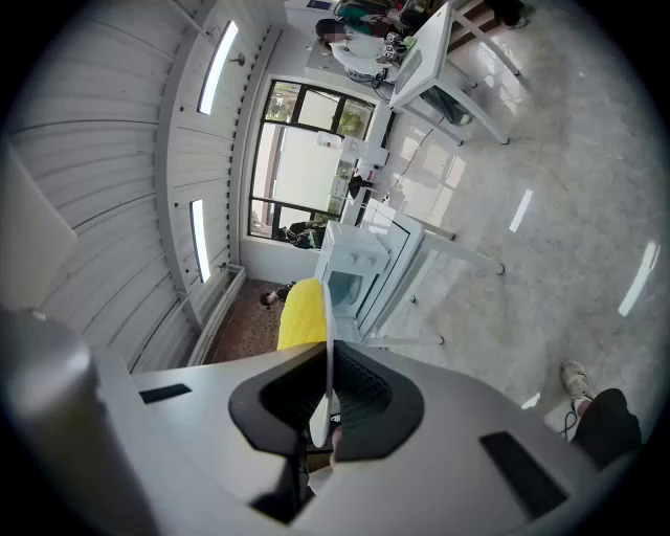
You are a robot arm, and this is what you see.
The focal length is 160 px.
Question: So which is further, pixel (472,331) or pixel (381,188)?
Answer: Pixel (381,188).

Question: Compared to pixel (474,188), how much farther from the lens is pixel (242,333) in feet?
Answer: About 5.9 feet.

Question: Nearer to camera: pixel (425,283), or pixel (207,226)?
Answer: Pixel (425,283).

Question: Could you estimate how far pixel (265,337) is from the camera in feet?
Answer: About 9.3 feet.

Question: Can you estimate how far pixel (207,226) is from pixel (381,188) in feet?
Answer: About 10.5 feet.

